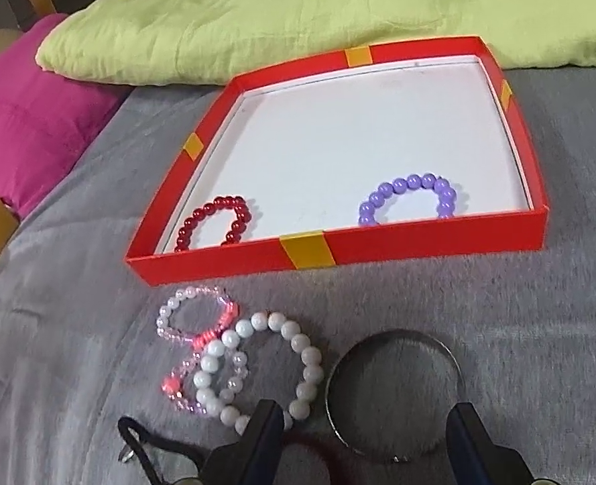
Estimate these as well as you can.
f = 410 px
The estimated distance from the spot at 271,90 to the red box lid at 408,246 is 29.6 centimeters.
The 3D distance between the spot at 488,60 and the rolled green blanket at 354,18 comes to 15.1 centimeters.
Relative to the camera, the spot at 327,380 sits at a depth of 18.6 centimeters.
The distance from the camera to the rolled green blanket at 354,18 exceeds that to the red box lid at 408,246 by 18.0 centimeters.
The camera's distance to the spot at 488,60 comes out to 31.8 centimeters.
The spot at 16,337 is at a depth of 31.6 centimeters.
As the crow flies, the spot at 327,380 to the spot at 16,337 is 31.2 centimeters.
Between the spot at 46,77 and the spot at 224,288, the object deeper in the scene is the spot at 46,77.
